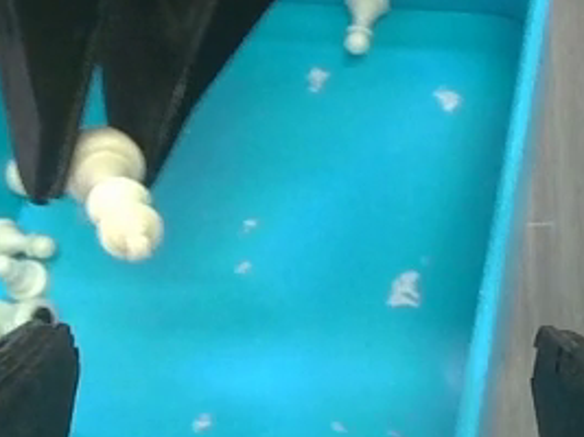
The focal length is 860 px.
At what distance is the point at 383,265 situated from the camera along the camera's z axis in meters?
0.285

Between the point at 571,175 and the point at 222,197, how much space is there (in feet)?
0.399

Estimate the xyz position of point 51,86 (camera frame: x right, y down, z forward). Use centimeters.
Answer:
(-4.9, -2.7, 17.9)

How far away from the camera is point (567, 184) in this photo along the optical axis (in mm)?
283

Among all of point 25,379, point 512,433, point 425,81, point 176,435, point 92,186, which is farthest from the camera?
point 425,81

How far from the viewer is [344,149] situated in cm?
30.6

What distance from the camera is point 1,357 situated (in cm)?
12.5

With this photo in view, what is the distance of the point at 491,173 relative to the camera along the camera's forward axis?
0.289m

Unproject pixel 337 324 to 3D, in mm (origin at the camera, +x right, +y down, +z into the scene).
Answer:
(15, 35, 281)

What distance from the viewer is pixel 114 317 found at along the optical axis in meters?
0.302

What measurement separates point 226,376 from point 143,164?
102mm

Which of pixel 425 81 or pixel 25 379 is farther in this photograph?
pixel 425 81

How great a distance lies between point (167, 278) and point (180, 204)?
0.029 m

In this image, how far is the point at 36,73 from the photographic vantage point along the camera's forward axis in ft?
0.574

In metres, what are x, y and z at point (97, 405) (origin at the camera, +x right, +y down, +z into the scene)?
(-0.065, 0.063, 0.290)

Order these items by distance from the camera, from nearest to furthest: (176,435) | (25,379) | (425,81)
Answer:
1. (25,379)
2. (176,435)
3. (425,81)

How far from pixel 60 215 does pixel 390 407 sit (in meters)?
0.144

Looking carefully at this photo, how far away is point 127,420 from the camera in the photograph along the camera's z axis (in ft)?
0.935

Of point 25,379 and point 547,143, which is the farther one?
point 547,143

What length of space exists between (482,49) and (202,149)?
0.355 feet

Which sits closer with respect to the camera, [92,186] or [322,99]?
[92,186]

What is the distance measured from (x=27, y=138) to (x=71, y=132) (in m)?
0.010

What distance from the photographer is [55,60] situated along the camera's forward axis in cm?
17.5
